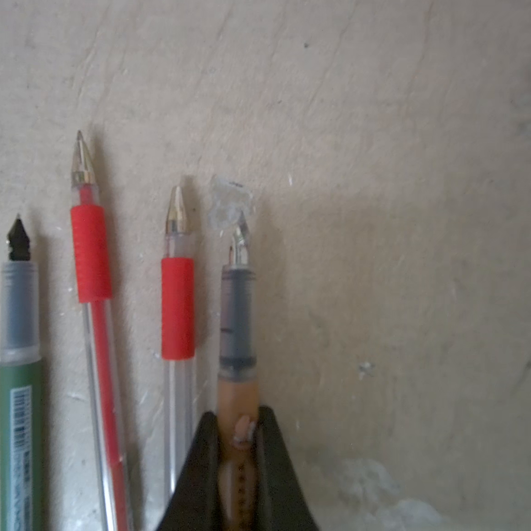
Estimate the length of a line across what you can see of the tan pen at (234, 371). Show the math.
True size ≈ 1.1 cm
Endpoints: (218, 371), (256, 372)
Size in pixels = √((256 - 218)² + (372 - 371)²) = 38 px
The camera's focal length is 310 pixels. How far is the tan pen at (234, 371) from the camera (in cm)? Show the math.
Depth = focal length · true size / size in pixels = 310 · 1.1 / 38 = 9.0 cm
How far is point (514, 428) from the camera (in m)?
0.09
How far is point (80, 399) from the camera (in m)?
0.10
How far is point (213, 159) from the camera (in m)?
0.11
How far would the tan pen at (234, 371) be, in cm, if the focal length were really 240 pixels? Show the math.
Depth = focal length · true size / size in pixels = 240 · 1.1 / 38 = 6.9 cm
